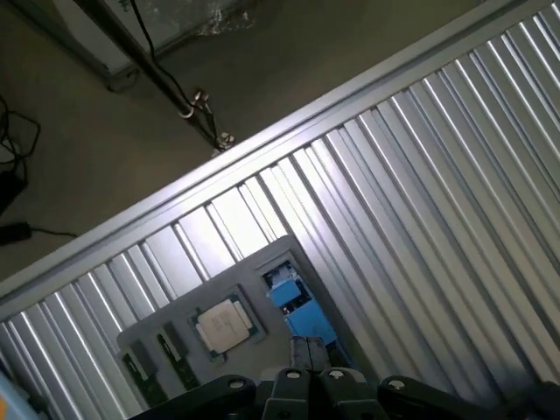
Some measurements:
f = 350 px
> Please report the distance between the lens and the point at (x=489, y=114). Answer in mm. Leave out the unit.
358
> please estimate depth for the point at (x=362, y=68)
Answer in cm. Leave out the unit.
119.9
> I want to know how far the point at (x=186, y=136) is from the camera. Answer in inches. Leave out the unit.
47.2
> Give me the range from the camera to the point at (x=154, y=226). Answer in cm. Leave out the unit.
35.3
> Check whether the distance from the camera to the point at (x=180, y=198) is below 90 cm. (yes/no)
yes
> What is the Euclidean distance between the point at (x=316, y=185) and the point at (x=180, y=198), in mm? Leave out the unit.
141
